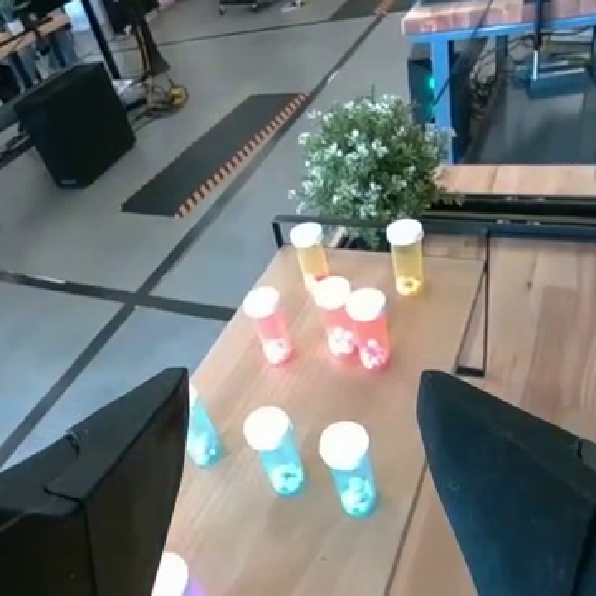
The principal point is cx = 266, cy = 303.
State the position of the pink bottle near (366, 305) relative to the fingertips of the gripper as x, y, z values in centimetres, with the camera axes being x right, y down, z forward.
(6.0, -1.7, 26.3)
